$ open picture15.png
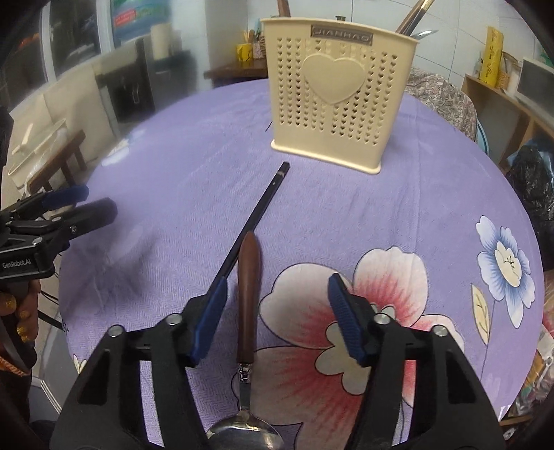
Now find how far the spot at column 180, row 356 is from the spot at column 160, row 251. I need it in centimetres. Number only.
11.7
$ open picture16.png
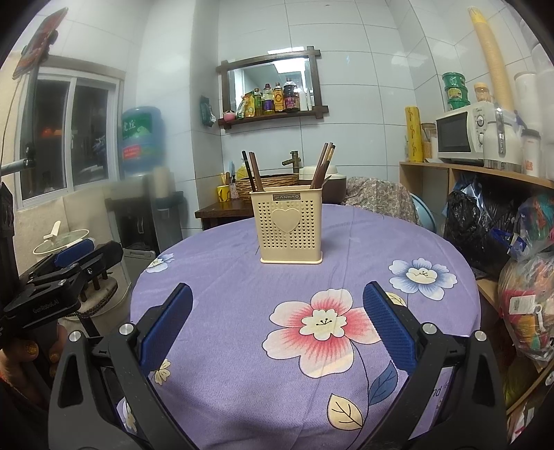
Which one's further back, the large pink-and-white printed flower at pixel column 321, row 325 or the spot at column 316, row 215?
spot at column 316, row 215
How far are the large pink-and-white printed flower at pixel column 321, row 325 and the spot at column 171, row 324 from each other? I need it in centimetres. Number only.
22.5
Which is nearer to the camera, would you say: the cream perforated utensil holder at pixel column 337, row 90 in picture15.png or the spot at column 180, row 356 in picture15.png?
spot at column 180, row 356 in picture15.png
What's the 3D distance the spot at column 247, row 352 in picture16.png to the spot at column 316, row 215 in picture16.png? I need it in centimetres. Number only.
26.9
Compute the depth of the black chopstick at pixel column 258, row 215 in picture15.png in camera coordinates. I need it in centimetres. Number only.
17.6
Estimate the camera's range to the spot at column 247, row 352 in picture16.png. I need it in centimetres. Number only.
22.1
